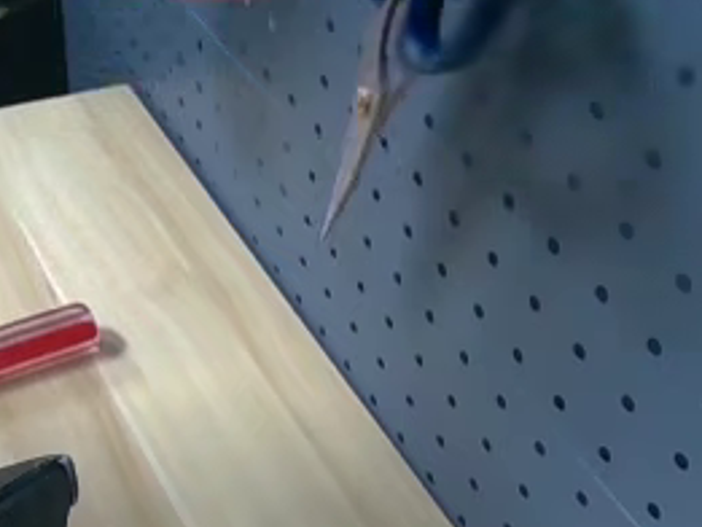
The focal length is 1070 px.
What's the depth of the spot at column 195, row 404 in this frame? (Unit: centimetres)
47.3
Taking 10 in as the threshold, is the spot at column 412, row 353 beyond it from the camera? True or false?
True.
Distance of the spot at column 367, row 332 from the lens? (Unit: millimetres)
461
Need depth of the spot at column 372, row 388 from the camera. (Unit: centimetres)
47.0
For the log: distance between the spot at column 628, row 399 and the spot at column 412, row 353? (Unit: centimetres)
12.6
